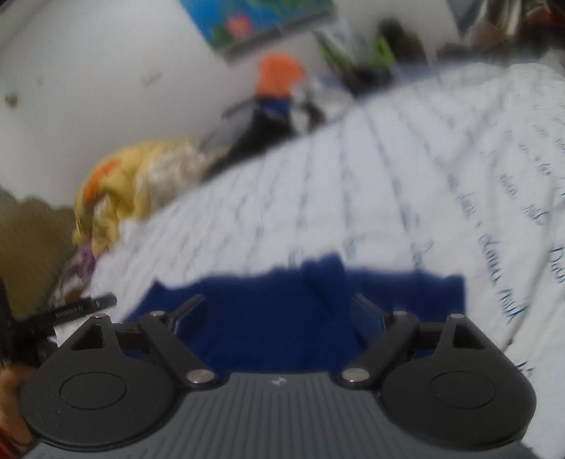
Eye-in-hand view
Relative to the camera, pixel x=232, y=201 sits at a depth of 50cm.
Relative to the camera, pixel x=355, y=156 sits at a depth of 39cm.
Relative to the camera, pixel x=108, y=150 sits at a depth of 176cm.
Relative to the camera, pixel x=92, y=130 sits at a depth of 163cm.
